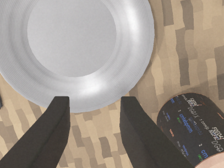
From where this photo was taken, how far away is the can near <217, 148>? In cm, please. The camera is 19 cm from the can near <217, 148>.
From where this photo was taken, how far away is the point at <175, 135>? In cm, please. The camera is 23 cm from the point at <175, 135>.
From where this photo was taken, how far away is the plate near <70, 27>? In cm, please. The camera is 24 cm from the plate near <70, 27>.
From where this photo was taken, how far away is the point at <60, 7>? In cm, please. The camera is 23 cm from the point at <60, 7>.
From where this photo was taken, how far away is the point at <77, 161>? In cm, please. The camera is 32 cm from the point at <77, 161>.
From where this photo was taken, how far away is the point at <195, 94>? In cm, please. The camera is 27 cm from the point at <195, 94>.
